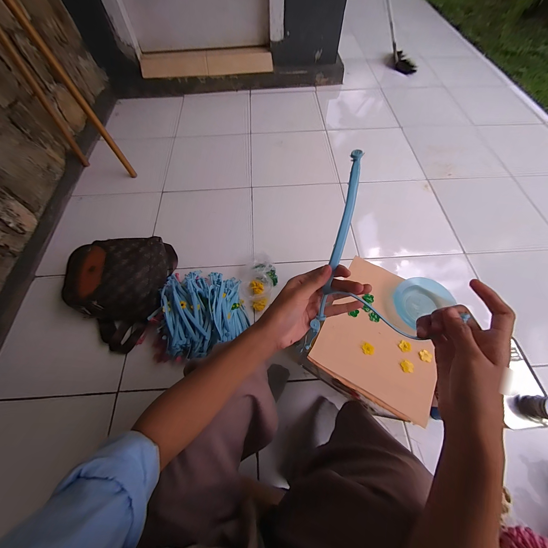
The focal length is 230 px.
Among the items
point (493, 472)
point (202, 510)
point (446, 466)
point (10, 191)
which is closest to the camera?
point (493, 472)

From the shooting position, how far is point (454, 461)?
8.38 inches

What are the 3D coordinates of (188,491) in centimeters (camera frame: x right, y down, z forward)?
(-11.9, 30.3, 32.5)

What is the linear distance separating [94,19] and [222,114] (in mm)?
656

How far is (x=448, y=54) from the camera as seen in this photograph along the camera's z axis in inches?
63.80

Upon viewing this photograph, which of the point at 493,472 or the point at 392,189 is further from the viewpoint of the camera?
the point at 392,189

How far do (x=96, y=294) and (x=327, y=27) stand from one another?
1.608 metres

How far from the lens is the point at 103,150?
1088 mm

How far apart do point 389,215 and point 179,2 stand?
141.1 cm

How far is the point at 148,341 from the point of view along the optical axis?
28.01 inches

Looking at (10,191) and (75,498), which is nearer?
(75,498)

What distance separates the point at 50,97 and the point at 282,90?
1087 millimetres

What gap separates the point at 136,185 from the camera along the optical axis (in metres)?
1.030

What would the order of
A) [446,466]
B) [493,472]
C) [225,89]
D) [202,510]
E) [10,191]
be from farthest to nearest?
[225,89]
[10,191]
[202,510]
[446,466]
[493,472]

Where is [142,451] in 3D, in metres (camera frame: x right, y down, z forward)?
(-0.136, 0.184, 0.243)

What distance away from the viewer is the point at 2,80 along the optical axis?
0.762 meters

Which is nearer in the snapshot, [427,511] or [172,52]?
[427,511]

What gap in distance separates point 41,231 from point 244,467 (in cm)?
100.9

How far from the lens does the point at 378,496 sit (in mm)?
275

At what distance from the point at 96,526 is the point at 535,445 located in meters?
0.993

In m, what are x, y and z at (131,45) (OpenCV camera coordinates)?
(-0.706, -1.137, 1.162)

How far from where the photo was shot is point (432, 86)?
1420 mm

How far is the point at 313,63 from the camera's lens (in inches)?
51.00
